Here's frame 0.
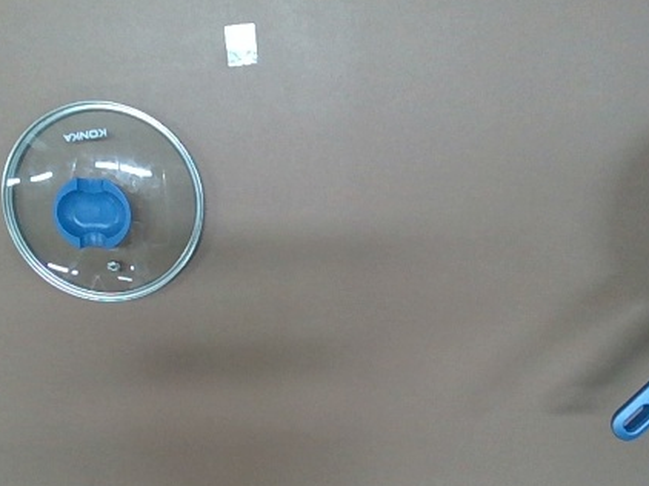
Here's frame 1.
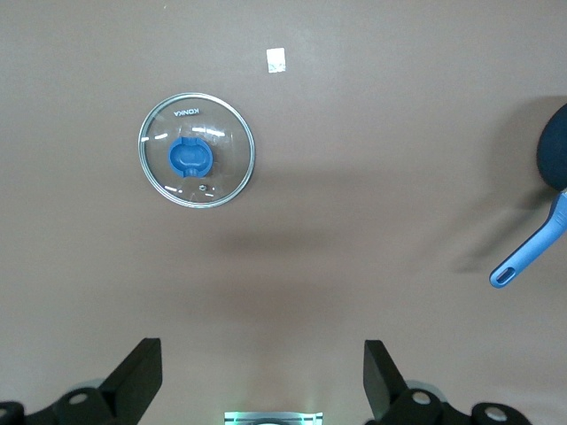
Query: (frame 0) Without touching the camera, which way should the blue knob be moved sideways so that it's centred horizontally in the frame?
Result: Right
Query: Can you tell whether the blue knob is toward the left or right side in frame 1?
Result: Left
